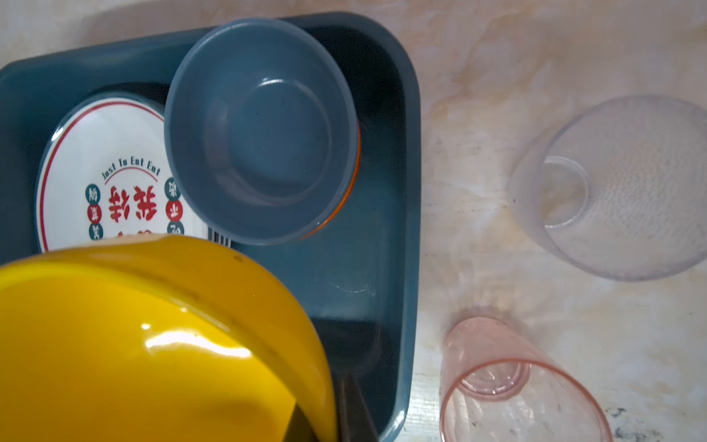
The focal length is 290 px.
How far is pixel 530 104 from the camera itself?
0.212 m

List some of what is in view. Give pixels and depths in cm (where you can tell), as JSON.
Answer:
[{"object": "clear cup", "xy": [648, 187]}, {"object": "blue bowl", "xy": [261, 128], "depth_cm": 19.3}]

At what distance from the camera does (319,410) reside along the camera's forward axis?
66mm

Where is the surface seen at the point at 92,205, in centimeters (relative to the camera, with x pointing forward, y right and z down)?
(25.6, -24.5, -1.3)

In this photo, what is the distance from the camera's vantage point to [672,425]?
0.679ft

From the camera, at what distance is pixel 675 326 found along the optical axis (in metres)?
0.204

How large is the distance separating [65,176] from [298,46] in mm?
261

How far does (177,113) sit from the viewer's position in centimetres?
16.5

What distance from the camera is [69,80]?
0.717ft

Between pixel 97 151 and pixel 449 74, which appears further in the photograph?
pixel 97 151

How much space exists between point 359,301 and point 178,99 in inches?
7.10

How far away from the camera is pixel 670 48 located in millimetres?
196

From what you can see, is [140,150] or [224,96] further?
[140,150]

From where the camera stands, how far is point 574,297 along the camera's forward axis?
21.3 cm

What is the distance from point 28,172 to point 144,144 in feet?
0.402

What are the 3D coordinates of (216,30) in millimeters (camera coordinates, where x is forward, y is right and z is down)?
(151, -73, -95)

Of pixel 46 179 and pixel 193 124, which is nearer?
pixel 193 124

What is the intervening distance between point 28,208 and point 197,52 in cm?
24.5
